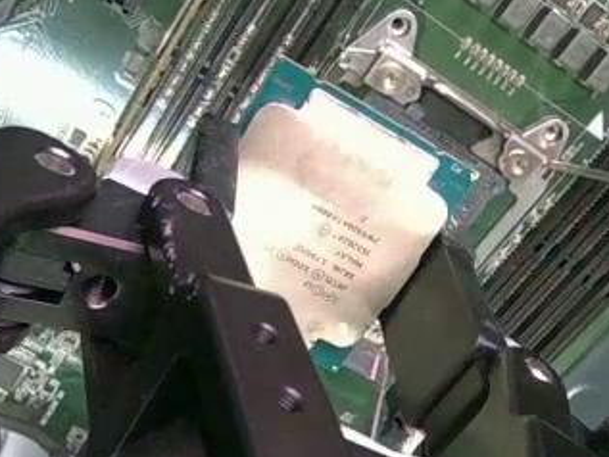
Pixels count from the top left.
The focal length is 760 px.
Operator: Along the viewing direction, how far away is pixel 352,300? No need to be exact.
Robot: 15 cm
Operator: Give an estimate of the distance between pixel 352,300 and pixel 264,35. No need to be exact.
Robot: 9 cm
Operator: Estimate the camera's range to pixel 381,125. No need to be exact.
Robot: 14 cm
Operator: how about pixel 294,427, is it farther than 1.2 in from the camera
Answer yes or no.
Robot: yes
